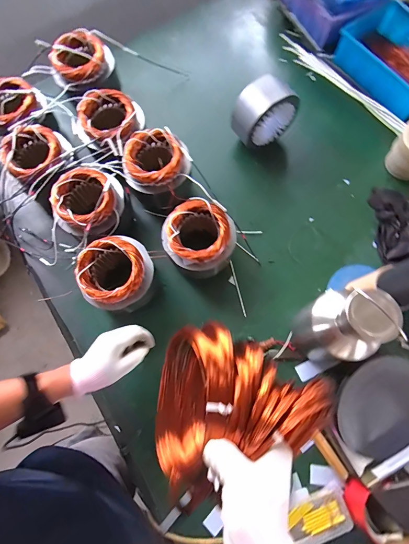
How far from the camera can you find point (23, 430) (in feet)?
1.512

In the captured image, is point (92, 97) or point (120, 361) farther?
point (92, 97)

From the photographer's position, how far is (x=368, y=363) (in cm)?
54.4

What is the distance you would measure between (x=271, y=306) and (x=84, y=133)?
1.951 feet

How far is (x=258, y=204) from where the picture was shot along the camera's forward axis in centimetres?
74.0

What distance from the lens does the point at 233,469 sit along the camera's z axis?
0.268 m

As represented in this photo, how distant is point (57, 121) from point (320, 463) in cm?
96.7

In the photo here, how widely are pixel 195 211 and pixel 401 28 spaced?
82.7 centimetres

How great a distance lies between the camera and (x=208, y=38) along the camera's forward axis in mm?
891

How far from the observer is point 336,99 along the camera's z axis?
0.820 m

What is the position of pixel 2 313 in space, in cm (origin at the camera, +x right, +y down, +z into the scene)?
(-96.6, 19.9, 141.8)

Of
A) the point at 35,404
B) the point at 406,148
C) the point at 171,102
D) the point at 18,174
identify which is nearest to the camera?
the point at 35,404

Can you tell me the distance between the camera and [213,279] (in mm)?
708

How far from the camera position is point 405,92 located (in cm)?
75.5

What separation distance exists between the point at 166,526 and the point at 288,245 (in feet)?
2.073

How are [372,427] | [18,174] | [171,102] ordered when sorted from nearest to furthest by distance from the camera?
[372,427], [18,174], [171,102]

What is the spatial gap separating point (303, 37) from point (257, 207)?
56.7cm

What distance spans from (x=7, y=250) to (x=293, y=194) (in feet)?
4.599

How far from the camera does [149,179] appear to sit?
63.1 centimetres

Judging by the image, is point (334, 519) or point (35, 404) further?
point (334, 519)

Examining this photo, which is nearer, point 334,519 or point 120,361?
point 120,361

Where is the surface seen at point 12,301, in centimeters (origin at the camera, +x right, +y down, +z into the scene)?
(-92.5, 14.2, 142.4)

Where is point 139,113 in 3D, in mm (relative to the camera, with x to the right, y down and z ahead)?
(-153, -375, 698)
